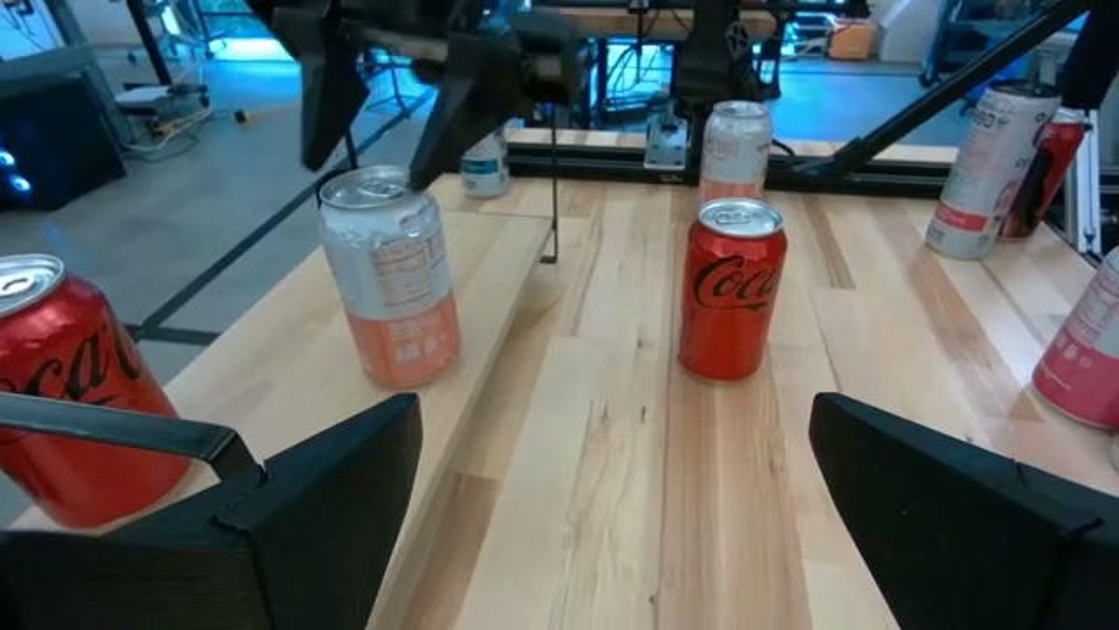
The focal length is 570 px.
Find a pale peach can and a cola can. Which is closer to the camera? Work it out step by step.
Pale peach can: at (389, 277), depth ≈ 31.1 cm
Cola can: at (731, 287), depth ≈ 36.3 cm
Compare the depths: 31.1 < 36.3
Closer: pale peach can
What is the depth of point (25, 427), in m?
0.143
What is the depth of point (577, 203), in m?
0.680
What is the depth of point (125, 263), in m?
2.174
